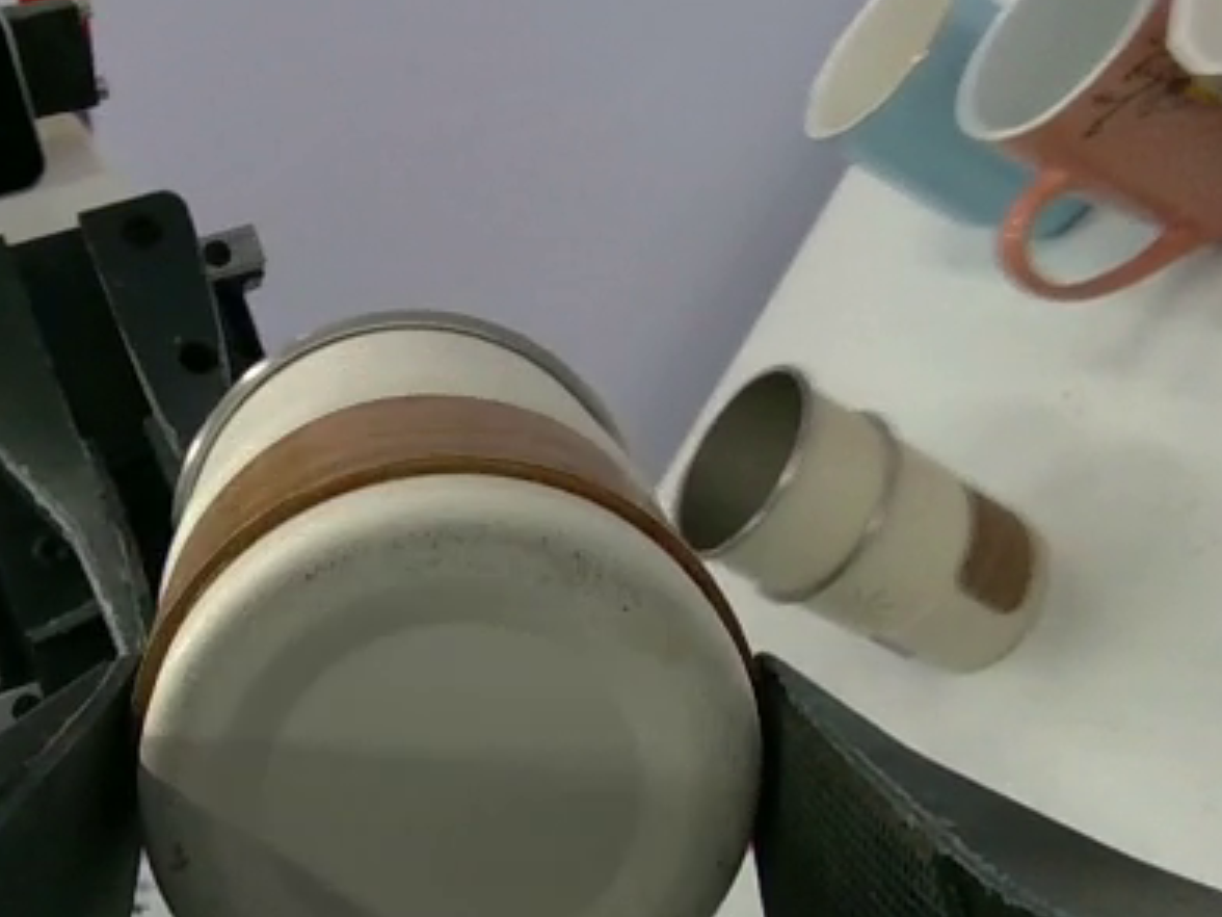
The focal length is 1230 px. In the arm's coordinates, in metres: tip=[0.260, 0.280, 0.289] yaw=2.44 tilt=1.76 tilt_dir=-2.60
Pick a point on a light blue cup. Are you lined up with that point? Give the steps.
Light blue cup: pixel (883, 95)
Going straight down, the gripper lands: right of the picture
Error right in the picture ≈ 0.088 m (measured parallel to the ground, though from here the point appears left of the landing spot)
Error up in the picture ≈ 0.377 m
Picture right, in the arm's axes = (cos(yaw), sin(yaw)) = (cos(2.44), sin(2.44)) = (-0.764, 0.645)
Picture up, in the arm's axes = (-sin(yaw), cos(yaw)) = (-0.645, -0.764)
Move = error right × picture right + error up × picture up = 0.088 × (-0.764, 0.645) + 0.377 × (-0.645, -0.764) = (-0.310, -0.231) m
New position = tip + move = (0.260, 0.280) + (-0.310, -0.231) = (-0.050, 0.049) m
Distance to move = √((-0.310)² + (-0.231)²) = 0.387 m
Lined up (within 0.02 m)? 0.387 ≥ 0.02, so no
